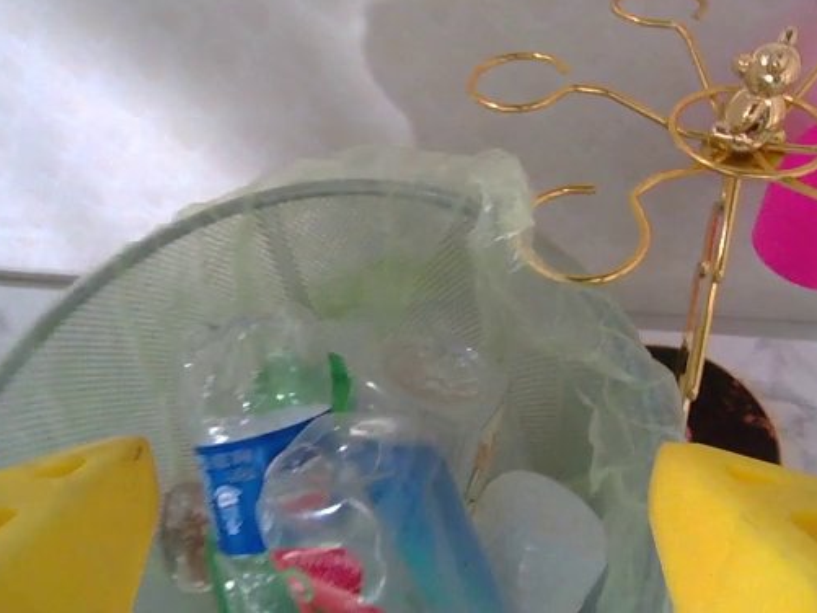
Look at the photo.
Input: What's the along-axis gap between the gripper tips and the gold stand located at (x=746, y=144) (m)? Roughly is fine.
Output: About 0.20 metres
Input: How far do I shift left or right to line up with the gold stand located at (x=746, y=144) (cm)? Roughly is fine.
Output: Right: 15 centimetres
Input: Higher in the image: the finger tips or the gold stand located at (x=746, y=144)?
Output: The gold stand located at (x=746, y=144)
